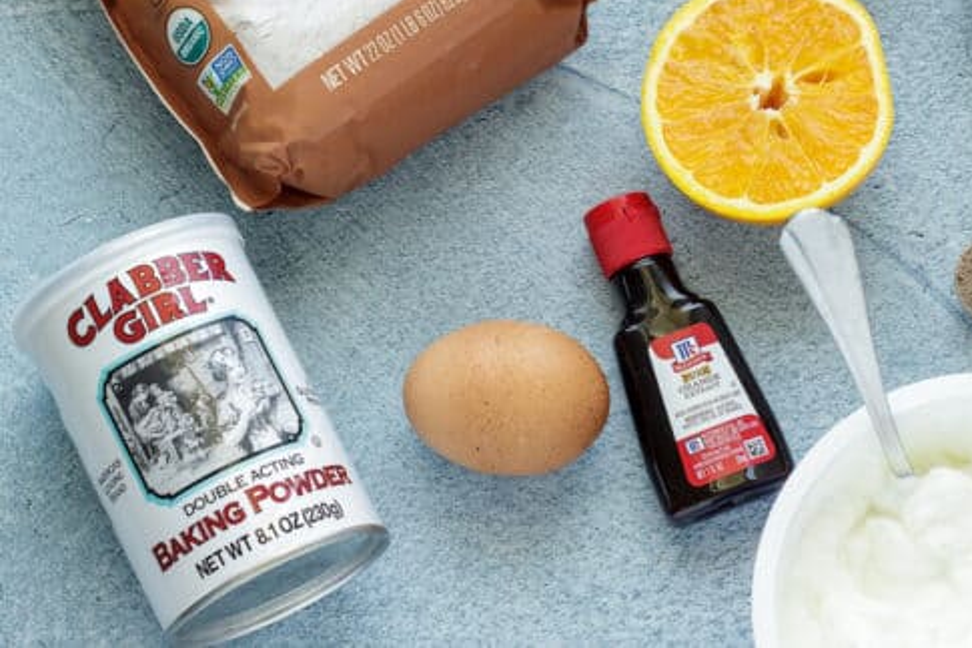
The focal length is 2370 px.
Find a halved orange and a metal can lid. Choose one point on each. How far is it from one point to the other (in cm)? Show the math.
Halved orange: at (768, 97), depth: about 66.8 cm
Metal can lid: at (111, 261), depth: about 62.9 cm
Offset in the image plane: about 18.1 cm
Depth offset = 66.8 - 62.9 = 3.9 cm
Distance = sqrt(offset in the image plane^2 + depth offset^2) = sqrt(18.1^2 + 3.9^2) = 18.5 cm
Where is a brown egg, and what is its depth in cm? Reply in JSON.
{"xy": [506, 398], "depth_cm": 63.6}
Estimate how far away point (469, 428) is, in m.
0.639
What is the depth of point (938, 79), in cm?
69.8
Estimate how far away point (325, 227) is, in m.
0.692
